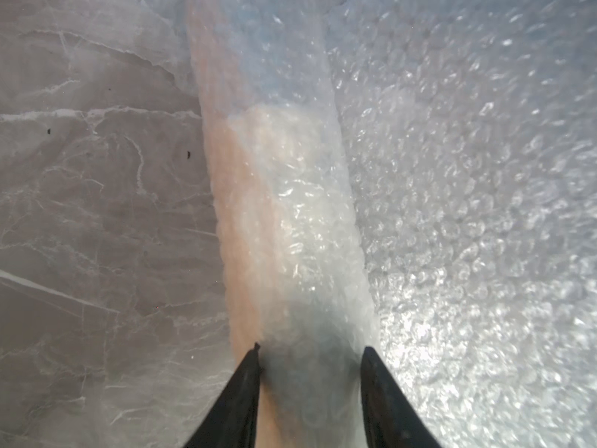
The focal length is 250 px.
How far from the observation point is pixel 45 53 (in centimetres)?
20.6

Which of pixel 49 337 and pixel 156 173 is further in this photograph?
pixel 49 337

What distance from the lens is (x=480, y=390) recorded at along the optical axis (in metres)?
0.13

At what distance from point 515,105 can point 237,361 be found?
20.8cm

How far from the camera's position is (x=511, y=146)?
122mm

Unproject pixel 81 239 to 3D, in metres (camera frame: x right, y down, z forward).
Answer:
(-0.161, 0.010, 0.198)

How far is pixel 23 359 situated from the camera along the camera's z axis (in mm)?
214

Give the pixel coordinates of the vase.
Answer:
(284, 201)

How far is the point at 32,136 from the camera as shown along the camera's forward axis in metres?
0.21

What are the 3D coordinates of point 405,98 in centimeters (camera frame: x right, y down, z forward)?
(6.0, -6.6, 13.6)

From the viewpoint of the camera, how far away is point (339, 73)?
0.14 metres

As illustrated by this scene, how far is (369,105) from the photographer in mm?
141

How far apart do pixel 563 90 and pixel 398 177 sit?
8.8 cm

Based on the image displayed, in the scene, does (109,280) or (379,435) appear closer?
(379,435)

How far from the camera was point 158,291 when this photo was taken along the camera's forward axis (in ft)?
0.59

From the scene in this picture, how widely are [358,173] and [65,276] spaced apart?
0.23 m

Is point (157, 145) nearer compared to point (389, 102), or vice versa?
point (389, 102)

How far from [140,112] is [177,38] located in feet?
0.18
